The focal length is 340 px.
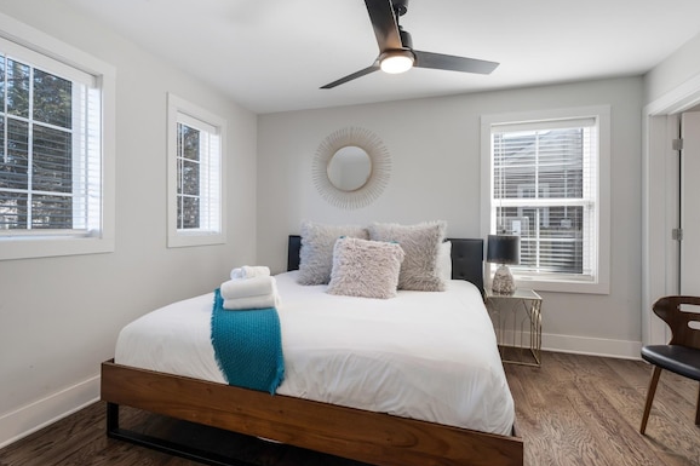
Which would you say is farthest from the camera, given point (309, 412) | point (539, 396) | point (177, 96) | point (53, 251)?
point (177, 96)

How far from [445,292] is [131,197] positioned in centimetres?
235

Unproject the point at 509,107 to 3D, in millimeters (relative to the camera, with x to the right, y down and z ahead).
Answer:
(1496, -1187, 3155)

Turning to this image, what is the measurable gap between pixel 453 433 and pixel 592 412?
4.59 ft

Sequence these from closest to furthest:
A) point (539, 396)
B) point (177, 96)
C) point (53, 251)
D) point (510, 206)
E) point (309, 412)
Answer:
1. point (309, 412)
2. point (53, 251)
3. point (539, 396)
4. point (177, 96)
5. point (510, 206)

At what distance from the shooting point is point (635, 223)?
293 cm

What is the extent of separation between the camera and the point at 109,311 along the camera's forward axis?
2268 millimetres

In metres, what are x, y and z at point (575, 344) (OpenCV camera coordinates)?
(2.01, 0.99, 3.06)

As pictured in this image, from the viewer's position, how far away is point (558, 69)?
2.74 meters

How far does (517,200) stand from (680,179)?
1172 millimetres

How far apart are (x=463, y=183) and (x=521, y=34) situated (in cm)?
135

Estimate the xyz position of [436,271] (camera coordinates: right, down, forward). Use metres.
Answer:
(0.65, 0.29, 2.55)

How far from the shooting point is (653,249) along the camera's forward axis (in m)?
2.78

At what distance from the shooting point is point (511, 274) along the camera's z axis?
3.10 meters

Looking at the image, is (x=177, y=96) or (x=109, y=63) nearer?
(x=109, y=63)

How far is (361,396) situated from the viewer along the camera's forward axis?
1399 millimetres

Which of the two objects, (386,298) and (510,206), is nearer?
(386,298)

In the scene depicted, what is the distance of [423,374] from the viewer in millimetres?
1344

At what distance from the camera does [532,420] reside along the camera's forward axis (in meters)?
2.01

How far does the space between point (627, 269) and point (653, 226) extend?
411mm

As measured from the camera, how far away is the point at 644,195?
285 cm

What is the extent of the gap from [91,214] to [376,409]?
211 cm

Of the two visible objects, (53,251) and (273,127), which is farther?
(273,127)
